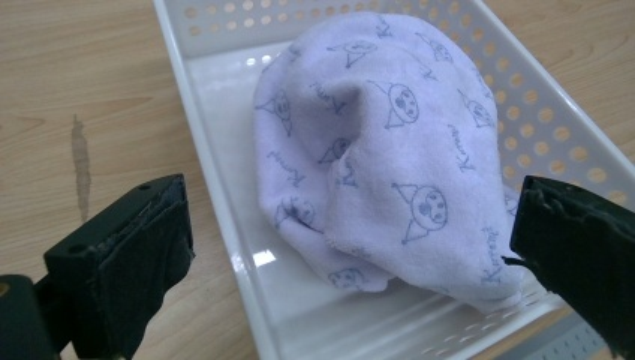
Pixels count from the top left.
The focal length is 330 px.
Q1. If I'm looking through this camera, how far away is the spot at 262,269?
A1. 199 millimetres

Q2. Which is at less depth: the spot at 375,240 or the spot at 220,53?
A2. the spot at 375,240

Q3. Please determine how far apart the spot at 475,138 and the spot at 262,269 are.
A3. 141 millimetres

